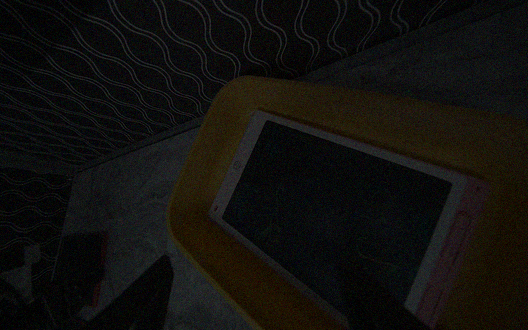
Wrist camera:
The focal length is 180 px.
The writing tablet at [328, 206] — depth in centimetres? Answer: 23.2 centimetres
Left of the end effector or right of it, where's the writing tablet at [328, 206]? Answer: right
